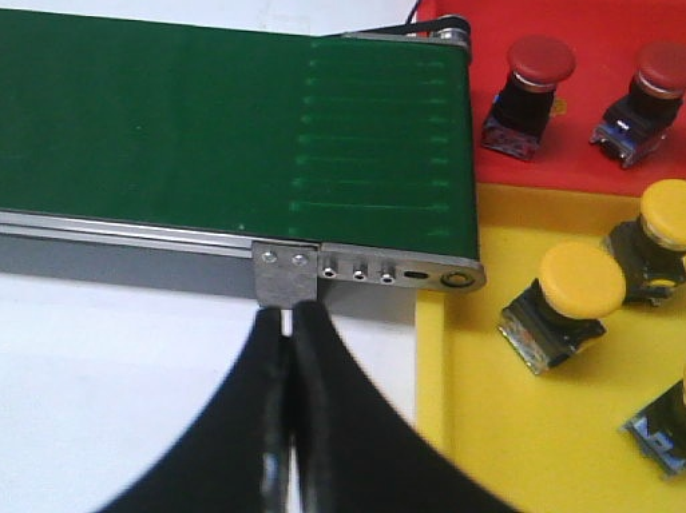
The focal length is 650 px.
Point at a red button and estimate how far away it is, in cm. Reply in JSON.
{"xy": [543, 59], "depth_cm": 37.7}
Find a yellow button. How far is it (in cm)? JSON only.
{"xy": [581, 279], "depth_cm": 29.5}
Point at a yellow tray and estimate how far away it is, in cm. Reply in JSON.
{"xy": [539, 440], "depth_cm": 32.5}
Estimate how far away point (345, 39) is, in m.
0.403
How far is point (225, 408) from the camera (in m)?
0.081
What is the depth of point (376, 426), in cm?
7.6
